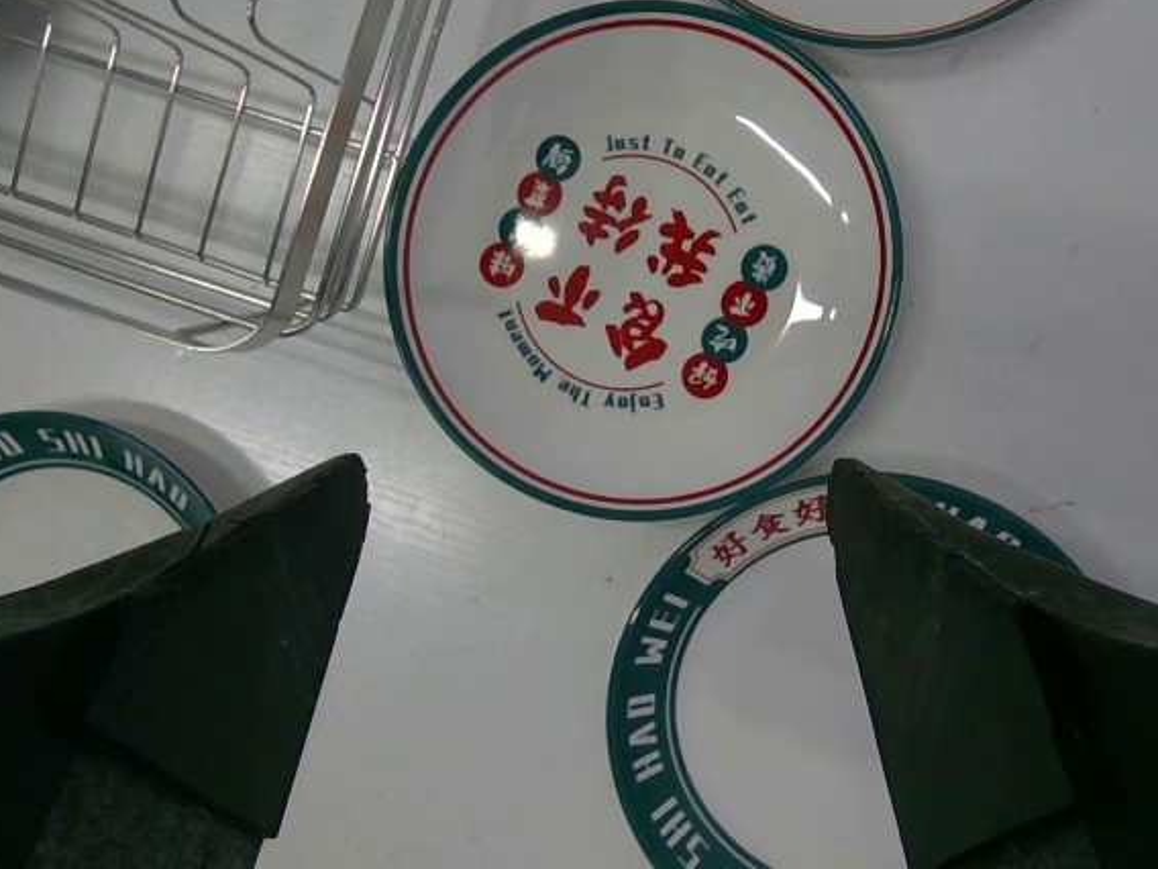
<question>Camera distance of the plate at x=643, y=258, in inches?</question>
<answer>The plate at x=643, y=258 sits about 12.9 inches away.</answer>
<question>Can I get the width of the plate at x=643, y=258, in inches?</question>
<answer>About 7.8 inches.</answer>
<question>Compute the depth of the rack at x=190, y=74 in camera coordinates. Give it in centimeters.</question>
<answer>Around 34.8 centimeters.</answer>
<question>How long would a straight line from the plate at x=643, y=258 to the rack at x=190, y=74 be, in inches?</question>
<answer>About 8.5 inches apart.</answer>
